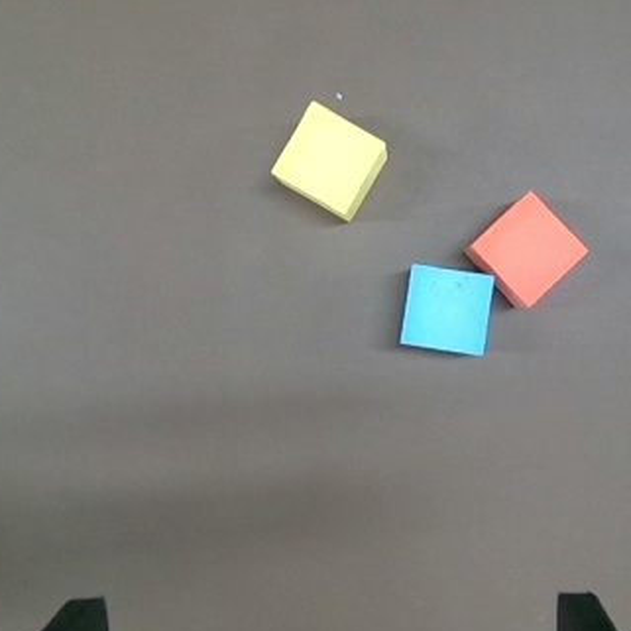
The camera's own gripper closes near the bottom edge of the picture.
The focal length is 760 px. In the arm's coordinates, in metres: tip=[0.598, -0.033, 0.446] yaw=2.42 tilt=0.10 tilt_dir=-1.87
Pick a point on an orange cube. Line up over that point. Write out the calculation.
Orange cube: pixel (529, 248)
Spot straight below the gripper: (390, 393)
Gap right in the image: about 0.104 m
Gap up in the image: about 0.109 m
Image right, in the arm's axes = (cos(yaw), sin(yaw)) = (cos(2.42), sin(2.42)) = (-0.751, 0.661)
Image up, in the arm's axes = (-sin(yaw), cos(yaw)) = (-0.661, -0.751)
Move = gap right * image right + gap up * image up = 0.104 * (-0.751, 0.661) + 0.109 * (-0.661, -0.751) = (-0.150, -0.013) m
New position = tip + move = (0.598, -0.033) + (-0.150, -0.013) = (0.448, -0.046) m
Distance to move = sqrt((-0.150)^2 + (-0.013)^2) = 0.151 m
Lined up already (within 0.02 m)? 0.151 >= 0.02, so no
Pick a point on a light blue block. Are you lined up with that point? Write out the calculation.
Light blue block: pixel (447, 299)
Spot straight below the gripper: (390, 393)
Gap right in the image: about 0.044 m
Gap up in the image: about 0.074 m
Image right, in the arm's axes = (cos(yaw), sin(yaw)) = (cos(2.42), sin(2.42)) = (-0.751, 0.661)
Image up, in the arm's axes = (-sin(yaw), cos(yaw)) = (-0.661, -0.751)
Move = gap right * image right + gap up * image up = 0.044 * (-0.751, 0.661) + 0.074 * (-0.661, -0.751) = (-0.082, -0.026) m
New position = tip + move = (0.598, -0.033) + (-0.082, -0.026) = (0.516, -0.059) m
Distance to move = sqrt((-0.082)^2 + (-0.026)^2) = 0.086 m
Lined up (within 0.02 m)? 0.086 >= 0.02, so no
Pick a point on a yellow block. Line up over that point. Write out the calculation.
Yellow block: pixel (329, 162)
Spot straight below the gripper: (390, 393)
Gap right in the image: about -0.039 m
Gap up in the image: about 0.173 m
Image right, in the arm's axes = (cos(yaw), sin(yaw)) = (cos(2.42), sin(2.42)) = (-0.751, 0.661)
Image up, in the arm's axes = (-sin(yaw), cos(yaw)) = (-0.661, -0.751)
Move = gap right * image right + gap up * image up = -0.039 * (-0.751, 0.661) + 0.173 * (-0.661, -0.751) = (-0.085, -0.156) m
New position = tip + move = (0.598, -0.033) + (-0.085, -0.156) = (0.513, -0.189) m
Distance to move = sqrt((-0.085)^2 + (-0.156)^2) = 0.178 m
Lined up already (within 0.02 m)? 0.178 >= 0.02, so no
